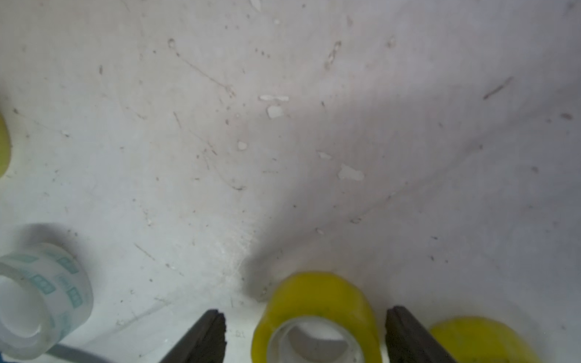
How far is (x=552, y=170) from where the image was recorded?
0.078m

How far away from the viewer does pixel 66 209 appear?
0.125 meters

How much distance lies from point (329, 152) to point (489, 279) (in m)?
0.074

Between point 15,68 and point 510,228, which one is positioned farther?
point 15,68

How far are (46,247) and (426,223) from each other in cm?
17.5

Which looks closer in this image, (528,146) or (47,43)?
(528,146)

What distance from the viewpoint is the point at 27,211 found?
13.0cm

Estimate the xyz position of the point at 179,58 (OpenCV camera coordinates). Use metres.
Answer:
(-0.043, -0.045, 0.099)

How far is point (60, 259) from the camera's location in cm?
12.5

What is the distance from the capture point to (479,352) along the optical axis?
0.260 ft

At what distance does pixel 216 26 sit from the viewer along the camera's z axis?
0.094m

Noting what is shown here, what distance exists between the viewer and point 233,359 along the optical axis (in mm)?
120

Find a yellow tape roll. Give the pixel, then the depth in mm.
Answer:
(317,342), 106 mm

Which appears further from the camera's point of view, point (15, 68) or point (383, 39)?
point (15, 68)

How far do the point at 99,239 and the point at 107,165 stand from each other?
0.114ft

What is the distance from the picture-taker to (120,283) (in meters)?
0.125

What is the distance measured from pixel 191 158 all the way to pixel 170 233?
0.034m

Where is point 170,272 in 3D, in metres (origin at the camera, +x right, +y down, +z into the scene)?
(-0.055, 0.039, 0.118)
